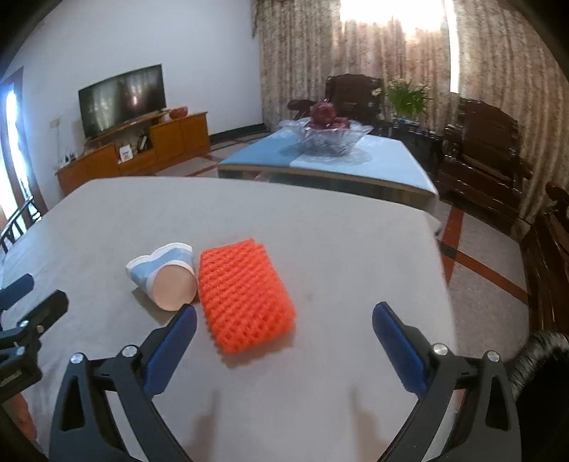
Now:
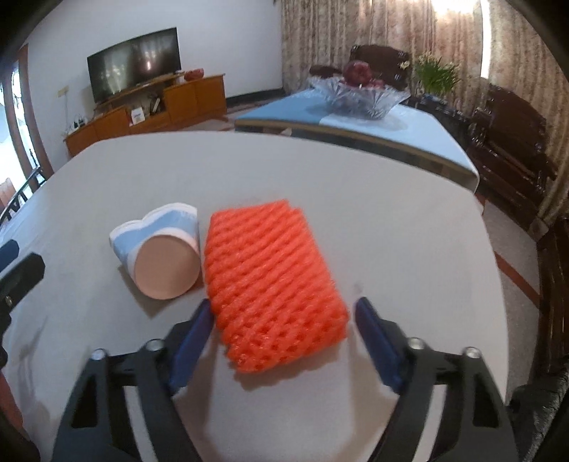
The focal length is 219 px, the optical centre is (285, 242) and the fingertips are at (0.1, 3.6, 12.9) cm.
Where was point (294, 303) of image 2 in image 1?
[256, 306]
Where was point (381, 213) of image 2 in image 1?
[332, 241]
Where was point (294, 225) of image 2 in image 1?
[257, 256]
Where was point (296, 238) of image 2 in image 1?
[258, 265]
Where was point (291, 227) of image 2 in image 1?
[255, 258]
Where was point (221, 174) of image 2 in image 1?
[206, 218]
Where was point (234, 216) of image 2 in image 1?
[216, 253]
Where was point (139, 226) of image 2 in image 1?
[150, 259]
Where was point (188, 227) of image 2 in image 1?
[187, 260]
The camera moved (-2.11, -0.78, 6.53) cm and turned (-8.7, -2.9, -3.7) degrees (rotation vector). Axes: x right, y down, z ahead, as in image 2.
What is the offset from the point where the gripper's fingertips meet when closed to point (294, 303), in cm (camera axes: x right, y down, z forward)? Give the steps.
In image 1: (256, 306)
Lens distortion: too large to triangulate
Depth ≈ 10.7 cm
Right of the camera = (x - centre x) * depth / focal length = (294 - 285) * 10.7 / 219 = 0.4 cm
Down from the camera = (y - centre y) * depth / focal length = (303 - 242) * 10.7 / 219 = 3.0 cm
From the fingertips = (right, down, depth) - fingertips = (0.4, 3.0, 10.7) - (0.1, 3.6, 12.9) = (0.3, -0.6, -2.2) cm
Would the fingertips close on that exact spot? maybe
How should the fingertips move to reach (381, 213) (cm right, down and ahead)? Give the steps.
In image 1: (332, 241)
Lens distortion: too large to triangulate
Depth ≈ 20.0 cm
Right of the camera ≈ 9.4 cm
Down from the camera ≈ -2.9 cm
From the fingertips = (right, down, depth) - fingertips = (9.4, -2.9, 20.0) - (0.1, 3.6, 12.9) = (9.3, -6.5, 7.1) cm
Would the fingertips close on that exact spot? no
